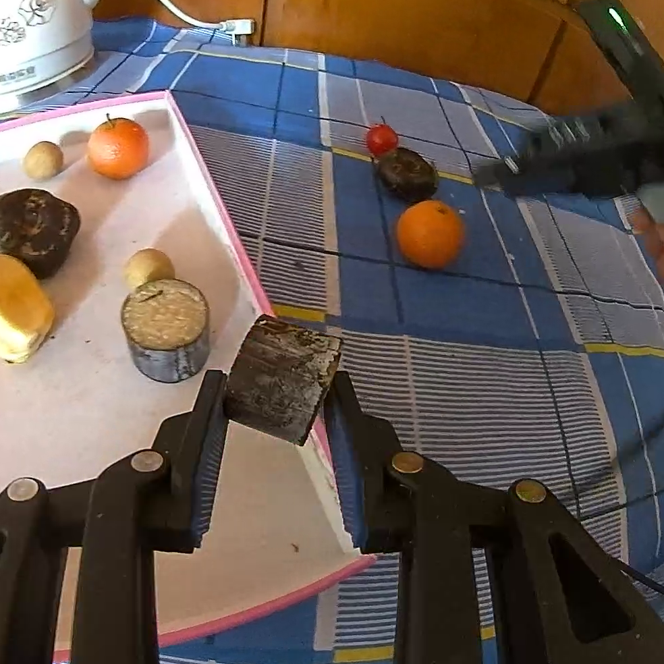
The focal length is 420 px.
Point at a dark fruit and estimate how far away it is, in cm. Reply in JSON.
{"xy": [403, 169], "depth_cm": 26.7}
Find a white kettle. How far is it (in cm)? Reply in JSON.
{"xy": [16, 20], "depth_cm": 24.7}
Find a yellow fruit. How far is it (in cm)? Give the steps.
Position in the image: (148, 264)
Endpoints: (123, 273), (169, 259)
Size in the image = √((169 - 123)² + (273 - 259)²) = 48 px
True size ≈ 2.2 cm
Distance = focal length · true size / size in the image = 420 · 2.2 / 48 = 19.3 cm
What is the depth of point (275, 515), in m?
0.136
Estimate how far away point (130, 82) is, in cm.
34.0
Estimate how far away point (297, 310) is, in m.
0.202
